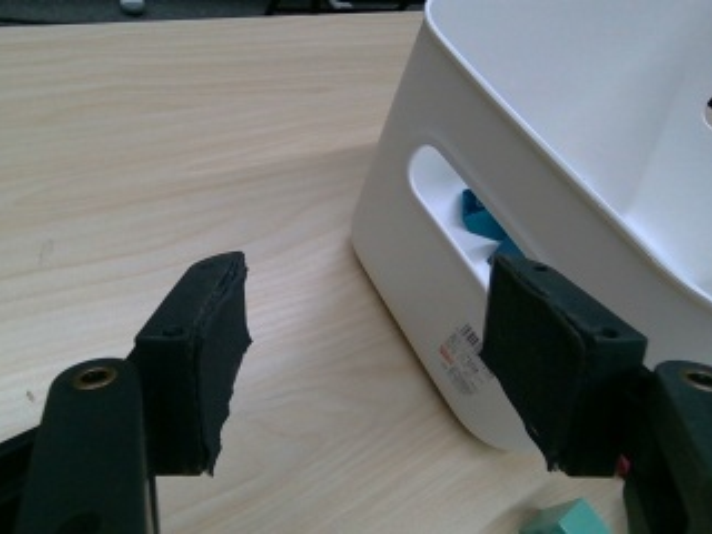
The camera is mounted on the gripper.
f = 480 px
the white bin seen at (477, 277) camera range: 201 millimeters.
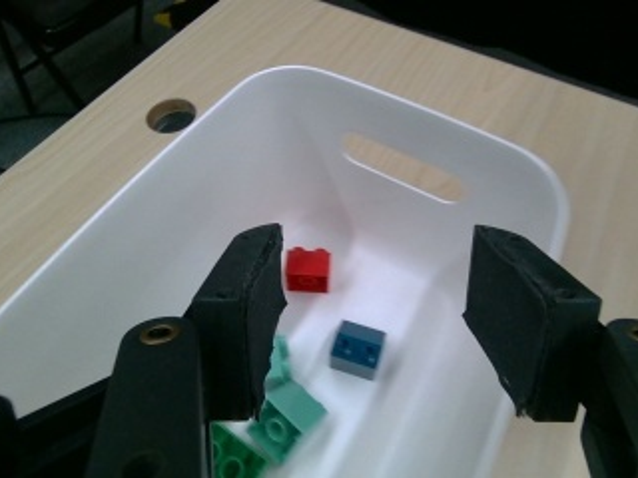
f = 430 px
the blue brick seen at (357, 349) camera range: 275 millimeters.
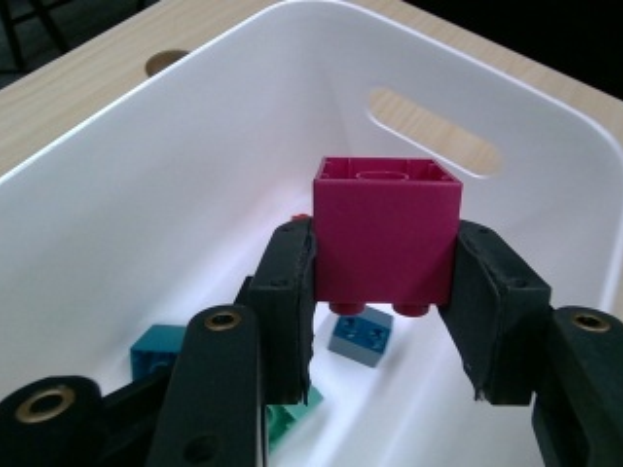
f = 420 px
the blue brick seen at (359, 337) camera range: 237 millimeters.
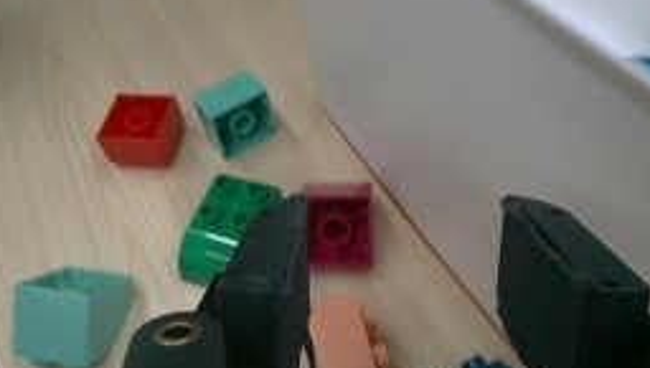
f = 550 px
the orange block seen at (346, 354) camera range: 186 millimeters.
